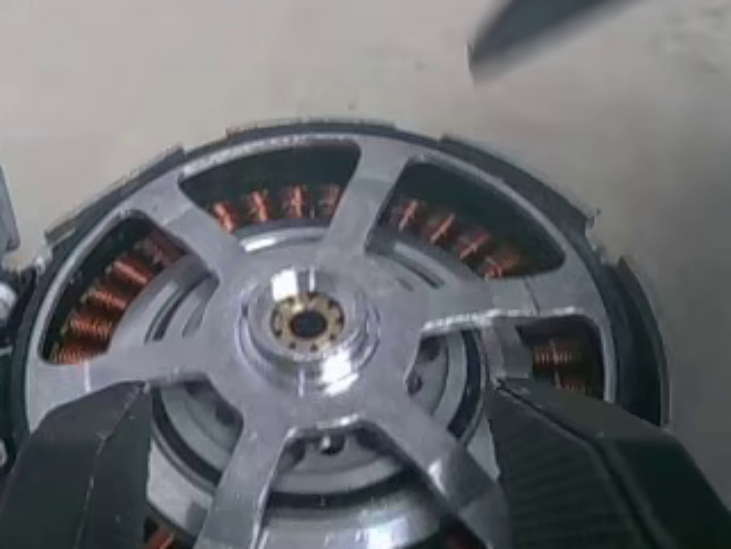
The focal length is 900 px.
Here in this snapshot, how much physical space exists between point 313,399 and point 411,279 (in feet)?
0.084

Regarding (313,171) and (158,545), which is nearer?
(158,545)

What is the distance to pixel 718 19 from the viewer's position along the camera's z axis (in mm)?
224

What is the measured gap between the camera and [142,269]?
0.441 feet

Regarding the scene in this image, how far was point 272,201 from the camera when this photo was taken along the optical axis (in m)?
0.145

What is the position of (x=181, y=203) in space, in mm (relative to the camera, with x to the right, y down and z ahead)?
(-28, -11, 137)

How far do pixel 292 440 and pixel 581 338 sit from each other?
0.042 meters

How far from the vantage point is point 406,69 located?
0.215m

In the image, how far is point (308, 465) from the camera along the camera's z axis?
0.117 m

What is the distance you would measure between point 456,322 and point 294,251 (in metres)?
0.025

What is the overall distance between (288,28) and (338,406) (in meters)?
0.135

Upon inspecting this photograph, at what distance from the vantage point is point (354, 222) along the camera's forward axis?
0.135 metres

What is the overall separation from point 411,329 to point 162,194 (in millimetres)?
45

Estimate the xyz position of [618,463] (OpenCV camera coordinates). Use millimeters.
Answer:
(20, 15, 76)

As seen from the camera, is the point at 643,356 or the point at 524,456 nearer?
the point at 524,456

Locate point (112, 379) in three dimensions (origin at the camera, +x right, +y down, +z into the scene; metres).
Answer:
(-0.035, 0.014, 0.120)

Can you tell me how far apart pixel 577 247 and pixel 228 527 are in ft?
0.210

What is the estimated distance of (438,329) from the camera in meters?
0.126

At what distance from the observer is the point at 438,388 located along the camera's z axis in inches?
4.93

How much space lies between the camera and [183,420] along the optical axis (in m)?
0.120

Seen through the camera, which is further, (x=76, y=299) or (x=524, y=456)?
(x=76, y=299)
